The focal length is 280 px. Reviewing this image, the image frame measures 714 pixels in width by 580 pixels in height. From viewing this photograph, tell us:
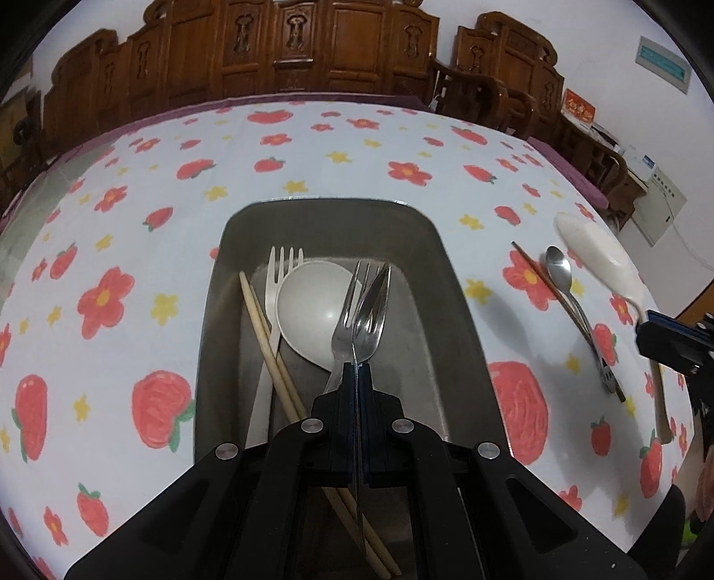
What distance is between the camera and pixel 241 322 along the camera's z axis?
160 mm

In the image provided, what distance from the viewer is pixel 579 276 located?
0.801 feet

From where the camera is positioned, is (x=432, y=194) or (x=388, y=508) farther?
(x=432, y=194)

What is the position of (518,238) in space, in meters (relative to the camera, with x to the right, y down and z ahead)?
(0.179, -0.072, 0.258)

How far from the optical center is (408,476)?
0.06 metres

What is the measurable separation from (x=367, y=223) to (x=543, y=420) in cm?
18.6

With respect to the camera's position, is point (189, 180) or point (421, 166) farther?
point (421, 166)

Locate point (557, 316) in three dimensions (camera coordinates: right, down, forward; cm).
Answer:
(18.5, 1.2, 20.3)

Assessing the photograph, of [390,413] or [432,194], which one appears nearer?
[390,413]

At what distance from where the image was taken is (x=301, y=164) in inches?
10.98

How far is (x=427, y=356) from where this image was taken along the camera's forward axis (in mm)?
167

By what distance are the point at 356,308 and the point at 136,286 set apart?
0.18 m

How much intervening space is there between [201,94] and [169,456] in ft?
4.18

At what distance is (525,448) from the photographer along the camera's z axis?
137 mm

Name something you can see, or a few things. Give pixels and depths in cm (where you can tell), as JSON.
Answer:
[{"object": "white plastic fork", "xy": [271, 294]}, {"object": "white ladle spoon", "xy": [313, 304], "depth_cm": 14.9}, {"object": "metal tray", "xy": [451, 312], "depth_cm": 14.1}, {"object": "steel fork", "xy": [373, 304], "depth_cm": 14.9}]

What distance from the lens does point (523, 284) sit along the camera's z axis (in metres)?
0.22

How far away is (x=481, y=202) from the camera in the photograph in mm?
286

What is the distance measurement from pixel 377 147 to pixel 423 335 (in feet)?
0.92
